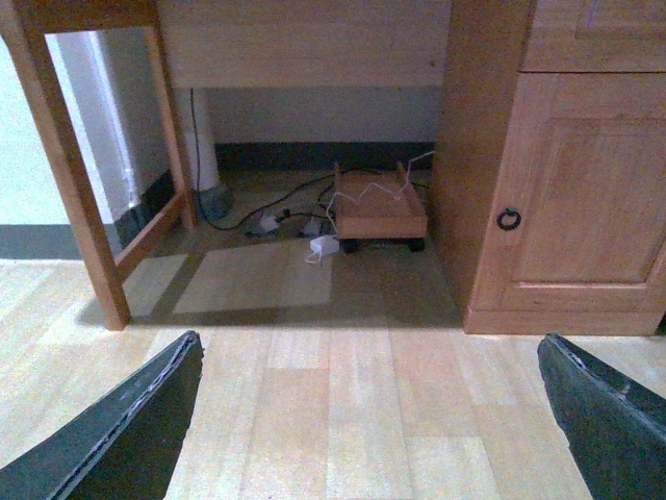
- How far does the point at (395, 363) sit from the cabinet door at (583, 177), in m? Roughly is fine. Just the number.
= 0.48
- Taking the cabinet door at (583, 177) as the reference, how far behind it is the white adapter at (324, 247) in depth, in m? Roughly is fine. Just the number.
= 0.47
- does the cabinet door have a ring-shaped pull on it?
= yes, a dark ring pull
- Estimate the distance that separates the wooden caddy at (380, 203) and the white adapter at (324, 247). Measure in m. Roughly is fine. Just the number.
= 0.24
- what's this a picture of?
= it's a low view of the space under a wooden desk, with cables and a small wooden tray on the floor, seen between two dark gripper fingers.
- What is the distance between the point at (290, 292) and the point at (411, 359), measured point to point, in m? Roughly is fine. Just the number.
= 0.35
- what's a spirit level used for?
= it's used to check whether a surface is perfectly horizontal or vertical.
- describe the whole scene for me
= a wooden desk stands on a pale wood floor, with a cabinet on its right side and an open leg frame on the left. underneath, near the wall, there are some cables, a few plugs or adapters and a low wooden tray-like thing on dark feet or wheels. two dark gripper fingers poke in from the bottom corners.
